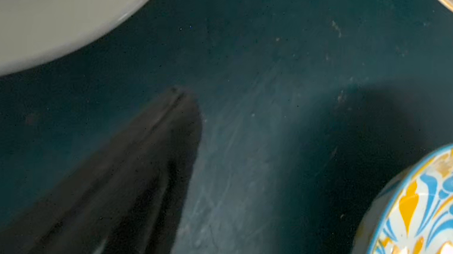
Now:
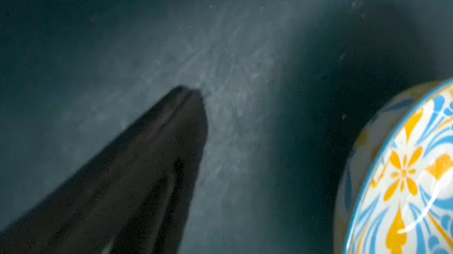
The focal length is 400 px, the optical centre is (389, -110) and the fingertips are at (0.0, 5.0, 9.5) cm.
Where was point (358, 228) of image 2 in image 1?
out of view
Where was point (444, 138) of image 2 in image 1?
[444, 223]
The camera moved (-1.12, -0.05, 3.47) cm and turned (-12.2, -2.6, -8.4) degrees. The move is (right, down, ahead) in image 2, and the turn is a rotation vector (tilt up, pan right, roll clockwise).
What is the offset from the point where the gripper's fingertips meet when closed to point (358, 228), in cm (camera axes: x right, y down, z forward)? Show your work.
Same point in image 1: out of view, so can't triangulate
Estimated depth ≈ 16.7 cm
Right of the camera ≈ -1.3 cm
Down from the camera ≈ 13.3 cm
Offset = (right, down, depth) - fingertips = (-1.3, 13.3, 16.7) - (0.0, 5.0, 9.5) = (-1.3, 8.3, 7.2) cm
Would closing now pinch that exact spot? no
